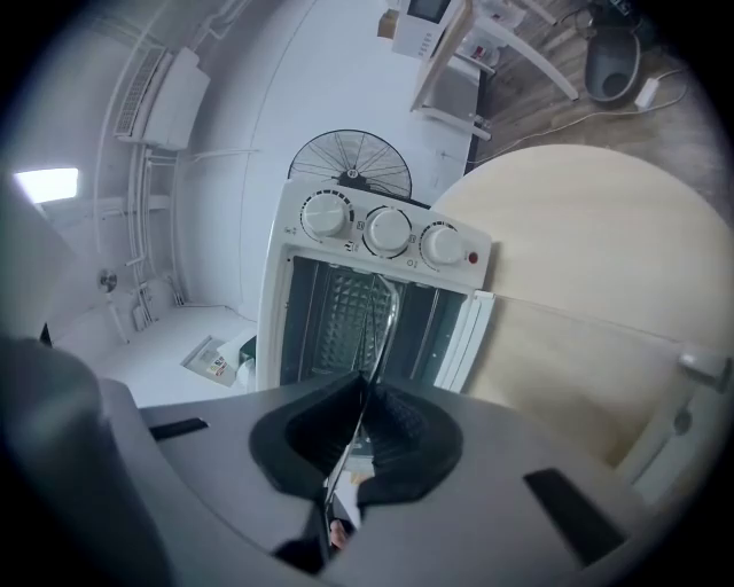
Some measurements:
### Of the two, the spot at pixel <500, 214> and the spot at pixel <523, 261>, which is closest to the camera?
the spot at pixel <523, 261>

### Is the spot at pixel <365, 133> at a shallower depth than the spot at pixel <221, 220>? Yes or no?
yes

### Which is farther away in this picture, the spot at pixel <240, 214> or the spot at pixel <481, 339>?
the spot at pixel <240, 214>

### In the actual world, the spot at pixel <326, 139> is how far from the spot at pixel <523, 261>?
1.259 metres

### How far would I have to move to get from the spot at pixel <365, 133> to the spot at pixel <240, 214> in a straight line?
1.380 metres

